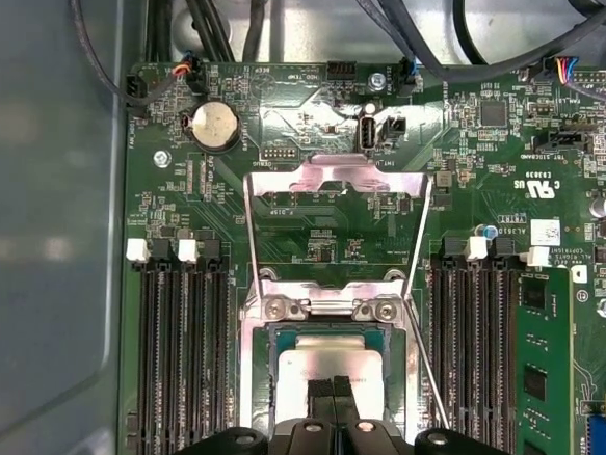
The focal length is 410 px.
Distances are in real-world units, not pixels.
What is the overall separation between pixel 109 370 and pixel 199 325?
0.04 m

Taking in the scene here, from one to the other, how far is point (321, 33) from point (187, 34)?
6.6 centimetres

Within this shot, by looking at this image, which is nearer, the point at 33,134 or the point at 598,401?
the point at 33,134

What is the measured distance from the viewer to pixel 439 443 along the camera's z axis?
0.327 ft

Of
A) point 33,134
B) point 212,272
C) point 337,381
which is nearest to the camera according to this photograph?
point 33,134

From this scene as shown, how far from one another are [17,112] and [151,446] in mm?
139

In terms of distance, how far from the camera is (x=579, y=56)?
19.4 centimetres

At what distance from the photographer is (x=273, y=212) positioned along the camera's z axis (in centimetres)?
18.0

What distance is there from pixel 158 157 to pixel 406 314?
0.13m

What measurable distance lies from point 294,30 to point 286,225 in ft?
0.32

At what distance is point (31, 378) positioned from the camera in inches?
4.94

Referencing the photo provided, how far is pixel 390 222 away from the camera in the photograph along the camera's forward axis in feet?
0.59

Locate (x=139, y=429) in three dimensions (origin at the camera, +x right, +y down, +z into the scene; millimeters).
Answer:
(-69, 86, 174)

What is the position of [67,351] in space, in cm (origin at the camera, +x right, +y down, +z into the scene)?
(-8.3, 4.4, 14.4)

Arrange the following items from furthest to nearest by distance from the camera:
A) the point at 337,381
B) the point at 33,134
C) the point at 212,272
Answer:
the point at 212,272 > the point at 337,381 > the point at 33,134

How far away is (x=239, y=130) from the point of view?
0.18 meters

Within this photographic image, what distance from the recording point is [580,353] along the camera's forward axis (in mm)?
175

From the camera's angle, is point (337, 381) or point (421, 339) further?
point (421, 339)

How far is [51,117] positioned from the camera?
0.437 feet

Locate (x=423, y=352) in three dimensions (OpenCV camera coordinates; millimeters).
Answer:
(51, 53, 174)

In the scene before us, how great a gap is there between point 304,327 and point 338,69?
113mm

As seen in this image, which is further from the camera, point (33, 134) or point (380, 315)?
point (380, 315)

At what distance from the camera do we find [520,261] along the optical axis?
0.17m
